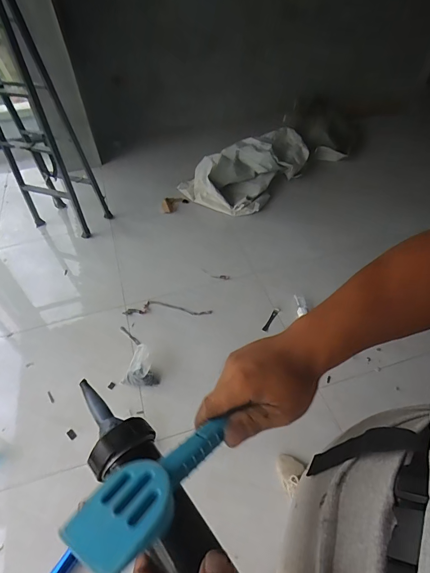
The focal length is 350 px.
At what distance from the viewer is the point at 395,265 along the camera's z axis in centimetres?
39.9

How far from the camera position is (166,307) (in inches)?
72.12

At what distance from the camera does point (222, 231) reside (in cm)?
216.1

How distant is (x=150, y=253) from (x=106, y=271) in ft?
0.910

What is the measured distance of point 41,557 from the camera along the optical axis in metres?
1.136

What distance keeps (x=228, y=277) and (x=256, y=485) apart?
102.9 centimetres

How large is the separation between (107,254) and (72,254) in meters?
0.516

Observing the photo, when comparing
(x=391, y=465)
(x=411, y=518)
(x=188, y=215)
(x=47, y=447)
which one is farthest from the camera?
(x=188, y=215)

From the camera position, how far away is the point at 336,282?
2076 millimetres

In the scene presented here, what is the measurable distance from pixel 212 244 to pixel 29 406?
1.250 meters

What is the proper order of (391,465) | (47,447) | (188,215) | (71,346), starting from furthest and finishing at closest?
(188,215)
(71,346)
(47,447)
(391,465)

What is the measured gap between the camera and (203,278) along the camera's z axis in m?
1.934

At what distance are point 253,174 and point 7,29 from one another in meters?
1.481

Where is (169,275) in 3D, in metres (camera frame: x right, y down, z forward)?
(-0.254, -0.062, 1.949)

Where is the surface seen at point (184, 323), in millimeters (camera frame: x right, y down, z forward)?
(-157, 186, 1765)

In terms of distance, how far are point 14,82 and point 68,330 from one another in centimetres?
127.2

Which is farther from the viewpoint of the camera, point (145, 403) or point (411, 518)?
point (145, 403)

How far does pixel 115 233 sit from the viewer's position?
213.5 centimetres

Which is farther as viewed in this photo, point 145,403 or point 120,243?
point 120,243

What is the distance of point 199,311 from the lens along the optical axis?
1808mm

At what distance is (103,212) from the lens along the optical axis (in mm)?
2171

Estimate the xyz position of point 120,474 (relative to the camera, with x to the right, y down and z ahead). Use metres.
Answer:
(-0.079, 0.157, 0.290)

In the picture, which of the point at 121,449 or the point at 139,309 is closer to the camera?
the point at 121,449
